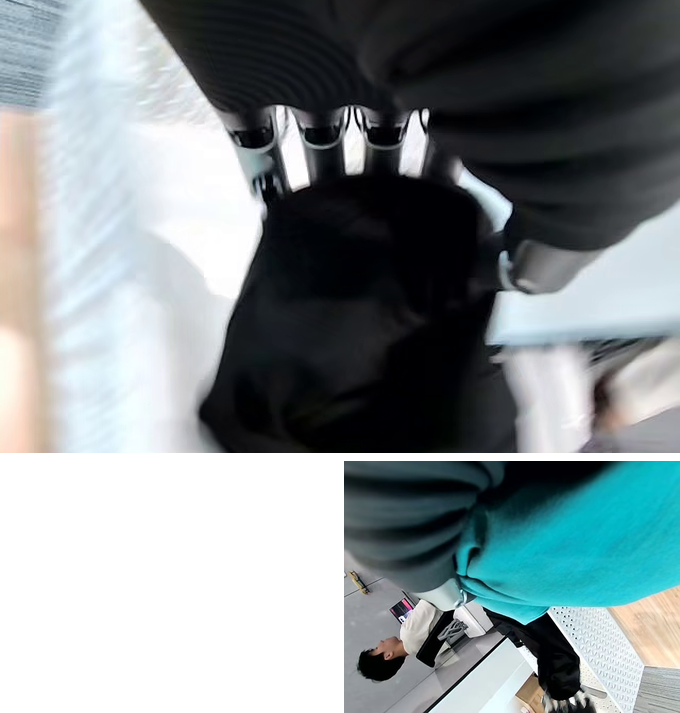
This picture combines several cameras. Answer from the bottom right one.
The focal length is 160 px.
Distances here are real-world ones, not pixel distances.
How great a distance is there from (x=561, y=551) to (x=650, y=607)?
332 mm

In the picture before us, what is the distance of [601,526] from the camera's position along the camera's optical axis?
72mm

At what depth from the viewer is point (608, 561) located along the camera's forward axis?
3.18 inches

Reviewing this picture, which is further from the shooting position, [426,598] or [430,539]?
[426,598]

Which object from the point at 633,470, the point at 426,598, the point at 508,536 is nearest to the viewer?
the point at 633,470

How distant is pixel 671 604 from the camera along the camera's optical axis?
0.269 m

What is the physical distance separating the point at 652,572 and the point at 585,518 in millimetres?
37

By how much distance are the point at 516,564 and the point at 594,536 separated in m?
0.040

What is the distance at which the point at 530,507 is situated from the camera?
56 millimetres

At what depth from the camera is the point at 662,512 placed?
0.162ft

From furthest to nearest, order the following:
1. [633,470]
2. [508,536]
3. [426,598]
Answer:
[426,598]
[508,536]
[633,470]

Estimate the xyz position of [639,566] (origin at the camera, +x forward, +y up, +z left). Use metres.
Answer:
(0.070, 0.012, -0.059)

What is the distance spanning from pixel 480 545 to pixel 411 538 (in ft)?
0.086

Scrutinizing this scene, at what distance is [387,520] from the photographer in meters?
0.051

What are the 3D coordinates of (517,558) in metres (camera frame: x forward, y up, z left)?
(0.068, 0.015, -0.004)

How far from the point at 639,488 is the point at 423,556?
0.080 meters

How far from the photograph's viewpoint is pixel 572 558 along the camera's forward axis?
81 millimetres

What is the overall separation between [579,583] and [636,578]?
1.22 inches

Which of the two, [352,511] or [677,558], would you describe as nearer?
[352,511]

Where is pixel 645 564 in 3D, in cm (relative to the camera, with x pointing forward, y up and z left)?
(6.6, 1.2, -5.8)

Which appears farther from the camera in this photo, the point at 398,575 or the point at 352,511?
the point at 398,575

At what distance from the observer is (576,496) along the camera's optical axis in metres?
0.051

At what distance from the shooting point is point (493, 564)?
7.4 cm
